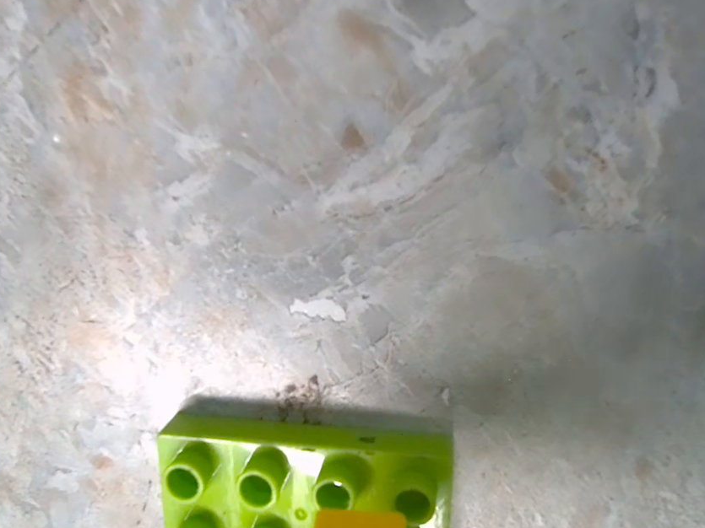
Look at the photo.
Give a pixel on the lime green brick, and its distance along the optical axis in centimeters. x=246, y=495, 11.3 cm
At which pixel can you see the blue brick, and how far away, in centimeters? I can't spot any blue brick.
